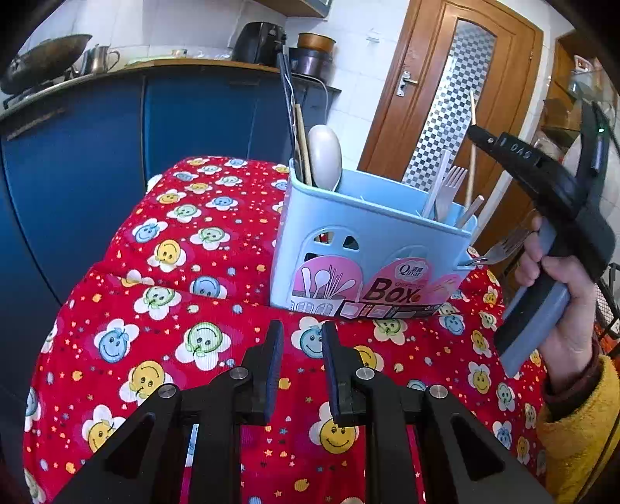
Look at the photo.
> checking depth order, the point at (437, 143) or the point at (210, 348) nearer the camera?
point at (210, 348)
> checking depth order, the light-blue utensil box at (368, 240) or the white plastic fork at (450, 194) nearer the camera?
light-blue utensil box
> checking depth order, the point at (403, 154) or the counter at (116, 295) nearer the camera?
counter at (116, 295)
